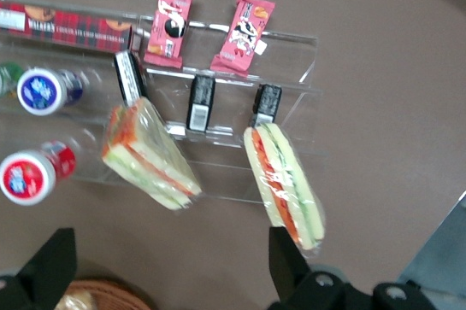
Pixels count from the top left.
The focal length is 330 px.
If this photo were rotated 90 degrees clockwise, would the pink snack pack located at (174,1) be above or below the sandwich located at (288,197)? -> above
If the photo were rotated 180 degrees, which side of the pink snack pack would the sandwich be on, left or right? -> left
